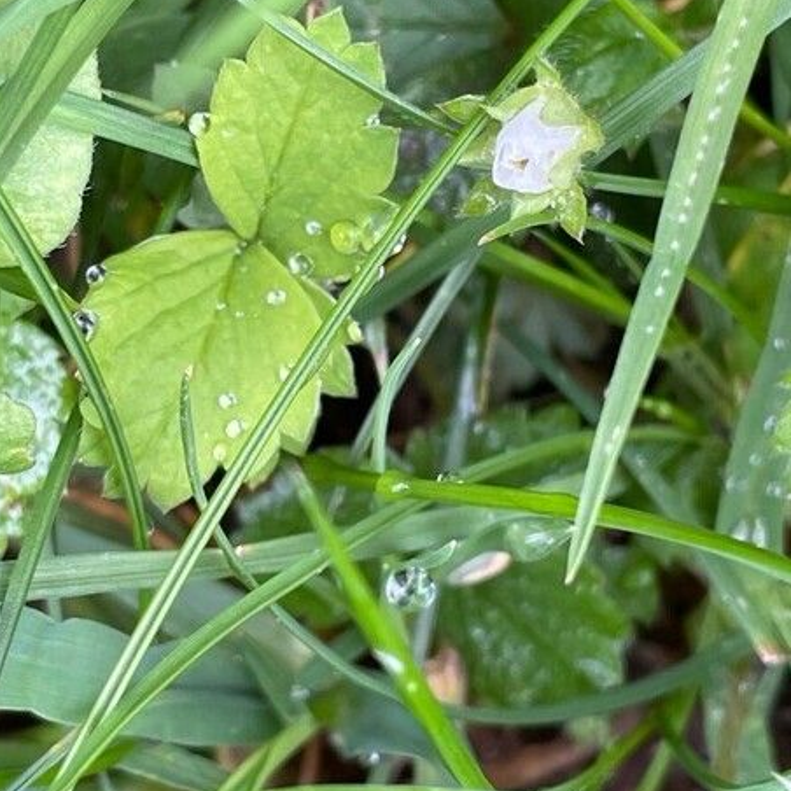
(1) the depth at the small green leaflet at (249,268)? Use inches. A rough figure will do. Digits only.
Solution: 7
